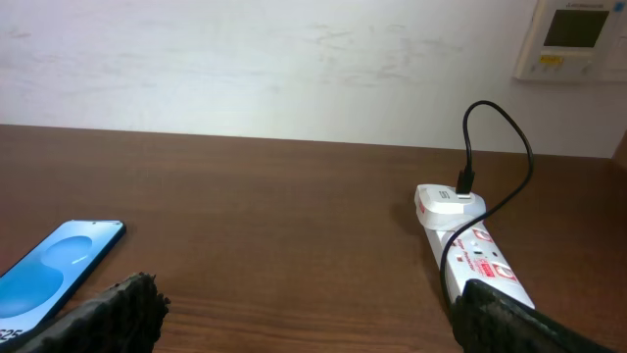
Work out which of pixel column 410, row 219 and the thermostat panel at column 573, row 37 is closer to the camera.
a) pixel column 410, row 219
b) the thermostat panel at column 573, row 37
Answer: a
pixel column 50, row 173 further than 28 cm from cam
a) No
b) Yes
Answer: b
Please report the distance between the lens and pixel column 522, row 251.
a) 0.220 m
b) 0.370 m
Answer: b
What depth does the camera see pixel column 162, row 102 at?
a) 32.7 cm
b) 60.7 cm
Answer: b
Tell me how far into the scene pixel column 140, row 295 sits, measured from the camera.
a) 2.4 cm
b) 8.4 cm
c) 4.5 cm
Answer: b
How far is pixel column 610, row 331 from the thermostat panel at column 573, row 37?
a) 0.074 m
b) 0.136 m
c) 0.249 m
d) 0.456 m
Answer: d
